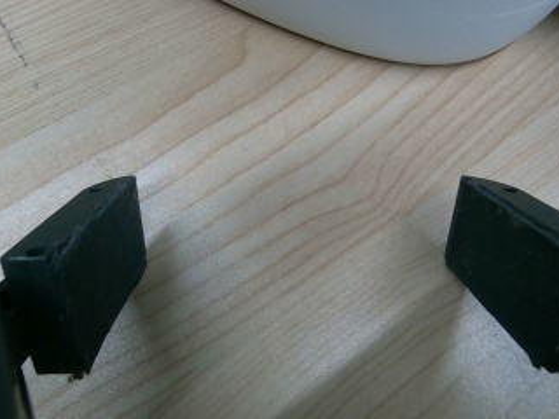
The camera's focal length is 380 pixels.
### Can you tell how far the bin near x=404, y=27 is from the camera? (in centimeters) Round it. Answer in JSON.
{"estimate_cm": 11}

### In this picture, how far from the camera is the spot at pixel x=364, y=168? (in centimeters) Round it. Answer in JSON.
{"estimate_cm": 11}

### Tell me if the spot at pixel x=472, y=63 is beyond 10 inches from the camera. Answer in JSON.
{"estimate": false}

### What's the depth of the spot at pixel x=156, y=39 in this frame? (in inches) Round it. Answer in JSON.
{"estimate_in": 5}

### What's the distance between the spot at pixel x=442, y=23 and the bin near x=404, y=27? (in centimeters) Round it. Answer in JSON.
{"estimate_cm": 1}

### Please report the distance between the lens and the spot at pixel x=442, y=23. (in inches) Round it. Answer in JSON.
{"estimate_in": 4}

